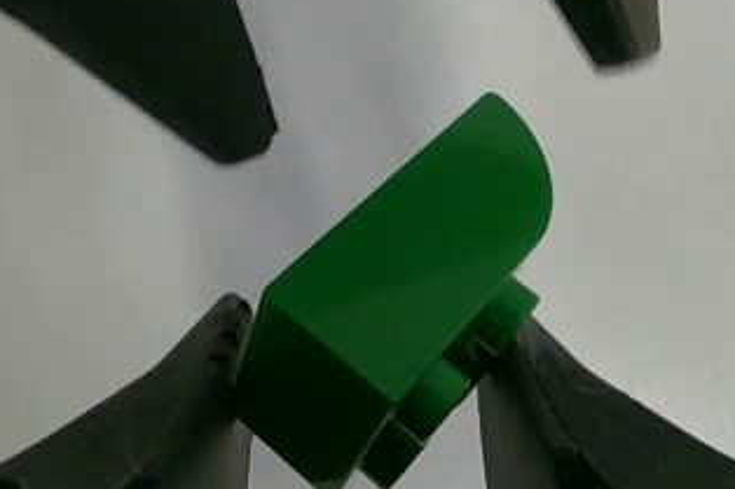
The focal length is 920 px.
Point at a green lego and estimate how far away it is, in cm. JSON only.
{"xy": [385, 324], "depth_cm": 10.1}
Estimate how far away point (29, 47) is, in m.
0.379
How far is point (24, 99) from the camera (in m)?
0.374
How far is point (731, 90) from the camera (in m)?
0.344
